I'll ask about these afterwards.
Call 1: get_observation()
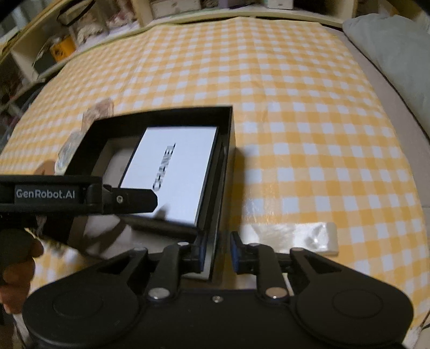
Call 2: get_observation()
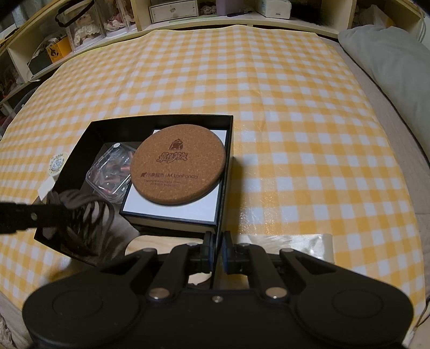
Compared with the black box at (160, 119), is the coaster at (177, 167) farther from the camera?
nope
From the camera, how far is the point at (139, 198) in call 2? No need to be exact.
That's 18 cm.
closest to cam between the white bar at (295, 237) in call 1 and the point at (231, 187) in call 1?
I'd say the white bar at (295, 237) in call 1.
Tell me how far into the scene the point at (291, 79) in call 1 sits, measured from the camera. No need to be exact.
The point at (291, 79) in call 1 sits about 31 cm away.
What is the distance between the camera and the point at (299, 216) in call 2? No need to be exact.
21 cm or so.
